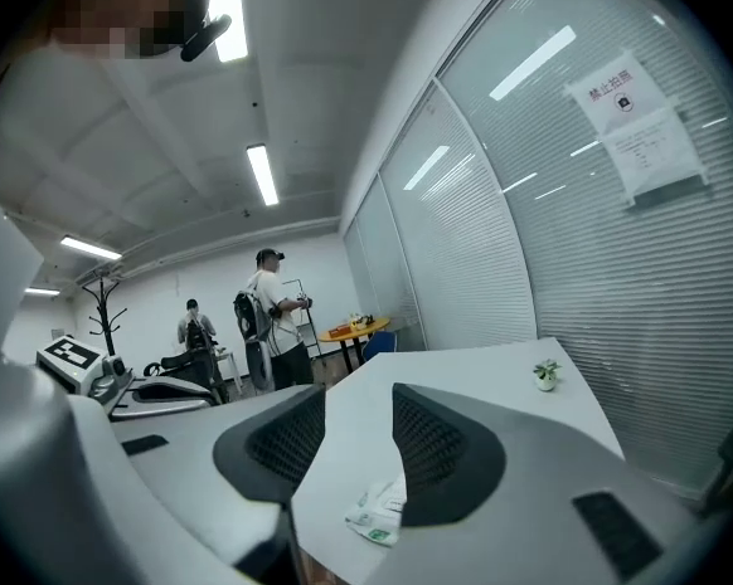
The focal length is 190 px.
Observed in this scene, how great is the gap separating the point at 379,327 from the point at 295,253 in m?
2.875

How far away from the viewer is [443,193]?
1.183 m

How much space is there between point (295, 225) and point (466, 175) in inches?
135.00

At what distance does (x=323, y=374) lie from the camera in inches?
134.29

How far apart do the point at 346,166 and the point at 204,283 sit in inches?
156.35

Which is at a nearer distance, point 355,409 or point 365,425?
point 365,425

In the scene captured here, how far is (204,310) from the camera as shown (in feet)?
11.525

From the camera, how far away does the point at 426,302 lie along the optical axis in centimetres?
177.9

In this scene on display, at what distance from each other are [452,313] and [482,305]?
33.6 centimetres

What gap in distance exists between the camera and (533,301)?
79.1 cm

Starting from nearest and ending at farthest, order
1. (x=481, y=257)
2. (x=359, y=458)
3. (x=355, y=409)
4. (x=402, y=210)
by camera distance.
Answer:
(x=359, y=458), (x=355, y=409), (x=481, y=257), (x=402, y=210)

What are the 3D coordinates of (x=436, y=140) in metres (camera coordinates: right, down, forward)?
(0.483, -1.038, 1.064)

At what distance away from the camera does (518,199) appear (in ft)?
2.396

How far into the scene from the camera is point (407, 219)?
170.8cm

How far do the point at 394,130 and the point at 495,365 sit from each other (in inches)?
76.27

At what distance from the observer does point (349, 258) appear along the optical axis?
4.199m

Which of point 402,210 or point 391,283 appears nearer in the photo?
point 402,210

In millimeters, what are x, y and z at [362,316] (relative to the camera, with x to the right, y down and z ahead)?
(-56, 312, 2466)

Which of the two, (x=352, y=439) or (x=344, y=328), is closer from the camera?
(x=352, y=439)

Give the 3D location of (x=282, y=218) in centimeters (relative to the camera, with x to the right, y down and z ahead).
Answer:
(-187.4, -168.4, 391.8)

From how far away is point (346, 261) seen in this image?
4.392m

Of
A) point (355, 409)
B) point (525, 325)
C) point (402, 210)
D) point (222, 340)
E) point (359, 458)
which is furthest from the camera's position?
point (222, 340)

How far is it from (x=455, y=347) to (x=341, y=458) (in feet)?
4.491
